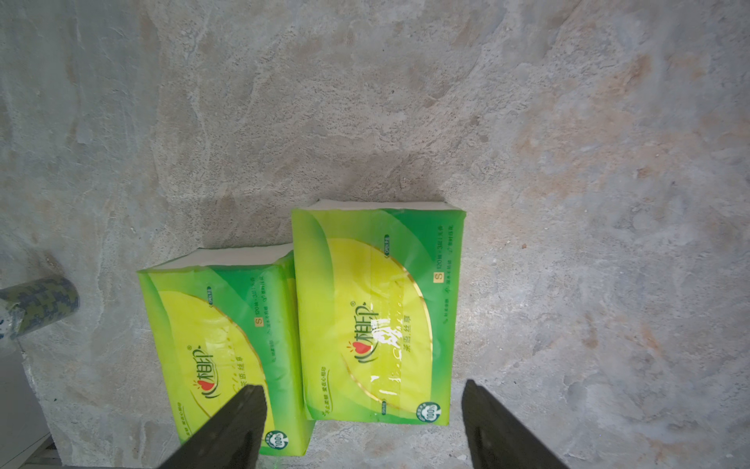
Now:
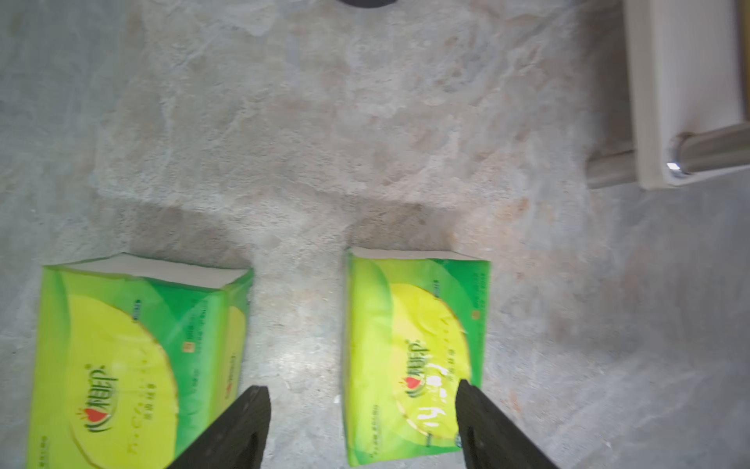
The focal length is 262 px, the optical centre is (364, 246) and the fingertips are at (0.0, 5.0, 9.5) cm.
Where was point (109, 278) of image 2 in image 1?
[182, 272]
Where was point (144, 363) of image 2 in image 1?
[228, 340]
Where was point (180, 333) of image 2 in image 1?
[249, 311]
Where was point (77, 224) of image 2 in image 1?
[162, 232]
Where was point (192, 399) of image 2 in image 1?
[274, 366]
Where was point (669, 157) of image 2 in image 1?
out of view
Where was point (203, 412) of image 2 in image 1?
[287, 377]
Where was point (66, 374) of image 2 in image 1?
[177, 355]
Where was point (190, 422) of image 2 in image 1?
[278, 386]
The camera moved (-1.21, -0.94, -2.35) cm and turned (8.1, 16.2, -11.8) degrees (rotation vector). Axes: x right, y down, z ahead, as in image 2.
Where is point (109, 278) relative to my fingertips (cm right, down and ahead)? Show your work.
Match in image 1: (182, 272)
Lens distortion: small
With the camera's turn undone = (182, 272) rotated by (-8.1, -16.2, 11.8) degrees = (29, 264)
Parallax in x = 29 - 109 = -80 px
Pixels from centre = 29 - 364 = -335 px
Depth = (focal length × move right - pixels from centre × move ahead) / parallax = (262 × (-1.21) - (-335) × (-2.35)) / (-80) = (-317.02 - 787.25) / (-80) = -1104.27 / (-80) = 13.8 cm
Right of the camera ≈ -13.5 cm
Down from the camera ≈ 1.5 cm
Offset = (right, down, depth) - fingertips = (-13.5, 1.5, 13.8) - (0.0, 5.0, 9.5) = (-13.5, -3.5, 4.3) cm
Would closing now pinch that exact spot? no
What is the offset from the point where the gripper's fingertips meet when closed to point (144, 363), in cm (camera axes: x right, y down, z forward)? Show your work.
Match in image 1: (228, 340)
Lens distortion: small
With the camera's turn undone = (228, 340) rotated by (-8.1, -16.2, 11.8) degrees = (71, 365)
Parallax in x = 71 - 144 = -73 px
Pixels from centre = 71 - 364 = -293 px
Depth = (focal length × move right - pixels from centre × move ahead) / parallax = (262 × (-1.21) - (-293) × (-2.35)) / (-73) = (-317.02 - 688.55) / (-73) = -1005.57 / (-73) = 13.8 cm
Right of the camera ≈ -11.6 cm
Down from the camera ≈ 5.7 cm
Offset = (right, down, depth) - fingertips = (-11.6, 5.7, 13.8) - (0.0, 5.0, 9.5) = (-11.6, 0.7, 4.3) cm
Would closing now pinch that exact spot? no
